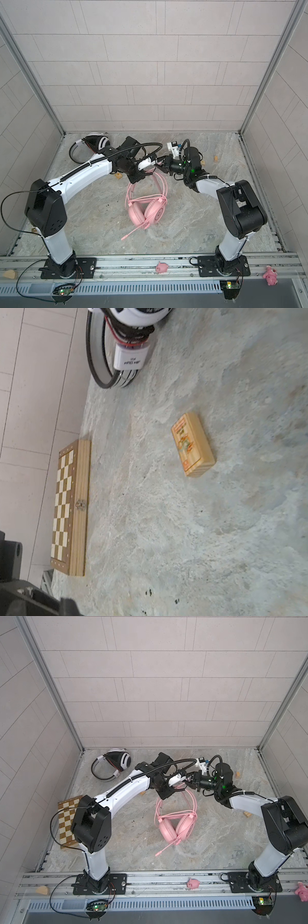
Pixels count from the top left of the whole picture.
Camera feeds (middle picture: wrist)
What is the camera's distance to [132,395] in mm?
485

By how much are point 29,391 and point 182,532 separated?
1.585 feet

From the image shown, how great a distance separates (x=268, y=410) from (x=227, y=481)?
66mm

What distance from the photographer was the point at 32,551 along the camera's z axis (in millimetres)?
731

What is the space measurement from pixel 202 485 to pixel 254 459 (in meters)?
0.06

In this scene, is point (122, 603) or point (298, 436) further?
point (122, 603)

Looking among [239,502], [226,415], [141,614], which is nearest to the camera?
[239,502]

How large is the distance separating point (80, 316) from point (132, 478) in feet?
1.42

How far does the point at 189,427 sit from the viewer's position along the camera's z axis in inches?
13.51

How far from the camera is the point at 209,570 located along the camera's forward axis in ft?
1.05

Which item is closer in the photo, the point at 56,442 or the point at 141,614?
the point at 141,614

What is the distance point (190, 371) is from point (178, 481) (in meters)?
0.12

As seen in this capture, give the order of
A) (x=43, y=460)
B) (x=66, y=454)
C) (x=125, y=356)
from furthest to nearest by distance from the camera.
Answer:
(x=43, y=460)
(x=66, y=454)
(x=125, y=356)

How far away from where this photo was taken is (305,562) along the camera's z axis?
0.837ft

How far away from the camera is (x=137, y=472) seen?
1.456ft

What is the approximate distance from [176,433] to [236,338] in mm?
102

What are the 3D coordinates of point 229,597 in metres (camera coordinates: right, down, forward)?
(0.056, 0.106, 0.298)

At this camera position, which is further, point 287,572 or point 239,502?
point 239,502

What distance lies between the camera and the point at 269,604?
0.886 ft

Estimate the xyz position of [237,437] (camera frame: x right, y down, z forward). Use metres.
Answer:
(0.067, -0.021, 0.313)

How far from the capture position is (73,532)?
0.55 meters

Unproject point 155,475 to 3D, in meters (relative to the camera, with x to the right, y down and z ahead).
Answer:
(-0.003, 0.017, 0.408)

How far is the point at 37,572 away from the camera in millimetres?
749
